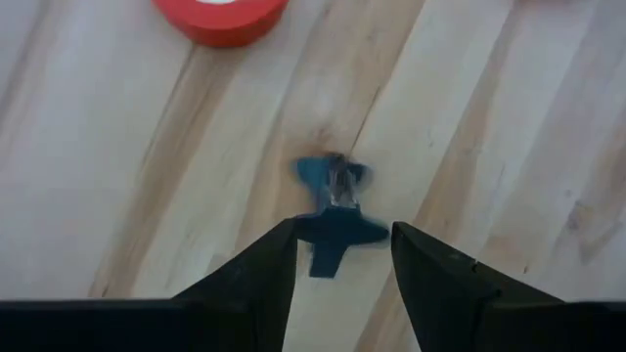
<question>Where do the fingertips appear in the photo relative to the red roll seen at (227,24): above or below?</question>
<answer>below</answer>
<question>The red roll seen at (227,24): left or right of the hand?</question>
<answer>left</answer>
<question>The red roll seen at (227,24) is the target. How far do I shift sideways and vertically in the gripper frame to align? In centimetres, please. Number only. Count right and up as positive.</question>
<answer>-4.2, 6.9</answer>
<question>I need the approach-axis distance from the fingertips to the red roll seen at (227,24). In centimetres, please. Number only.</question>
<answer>2.9</answer>
